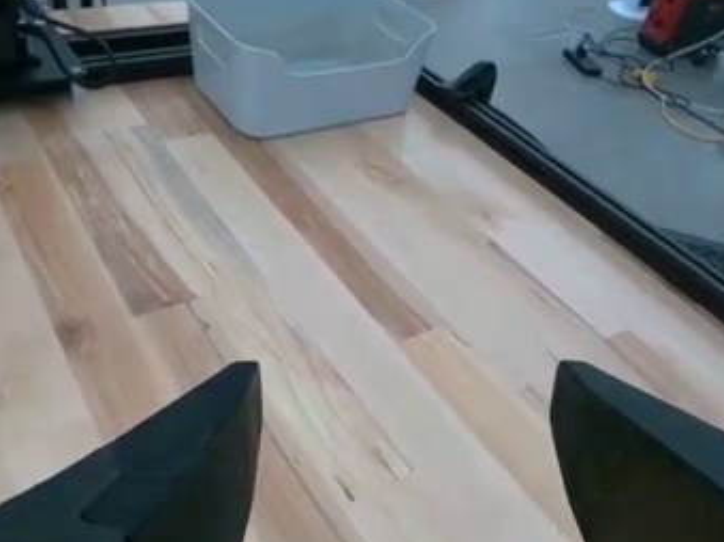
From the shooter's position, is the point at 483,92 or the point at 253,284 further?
the point at 483,92

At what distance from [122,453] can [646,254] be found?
51.6 cm

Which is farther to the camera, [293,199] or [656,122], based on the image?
[656,122]

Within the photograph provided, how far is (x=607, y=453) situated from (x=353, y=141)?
53.7cm

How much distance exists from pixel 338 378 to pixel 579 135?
2409 mm

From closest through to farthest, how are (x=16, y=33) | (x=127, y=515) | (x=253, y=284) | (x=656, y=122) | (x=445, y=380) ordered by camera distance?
(x=127, y=515) < (x=445, y=380) < (x=253, y=284) < (x=16, y=33) < (x=656, y=122)

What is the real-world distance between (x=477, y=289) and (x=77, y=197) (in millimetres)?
288

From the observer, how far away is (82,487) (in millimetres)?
65

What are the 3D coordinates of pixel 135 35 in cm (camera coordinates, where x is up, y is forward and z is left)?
(22.8, 66.6, 21.9)

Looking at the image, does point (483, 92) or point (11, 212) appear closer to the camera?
point (11, 212)

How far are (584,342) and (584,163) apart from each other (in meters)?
2.118

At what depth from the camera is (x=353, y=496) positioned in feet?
1.112

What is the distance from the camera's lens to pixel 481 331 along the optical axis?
1.460 feet

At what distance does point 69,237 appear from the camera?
45.4 centimetres

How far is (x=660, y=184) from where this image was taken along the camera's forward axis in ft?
7.845

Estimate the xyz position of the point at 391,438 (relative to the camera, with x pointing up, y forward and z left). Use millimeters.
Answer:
(-89, 369, -16)

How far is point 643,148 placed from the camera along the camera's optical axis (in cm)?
259.3

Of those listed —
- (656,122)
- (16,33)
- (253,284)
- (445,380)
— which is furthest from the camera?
(656,122)

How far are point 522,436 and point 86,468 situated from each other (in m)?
0.342

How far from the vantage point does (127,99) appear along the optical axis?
0.607 meters

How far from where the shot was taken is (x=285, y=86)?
0.563 metres

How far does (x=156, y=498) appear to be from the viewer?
0.064 meters

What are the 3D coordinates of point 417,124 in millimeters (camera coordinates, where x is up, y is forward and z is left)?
(136, 649, -52)
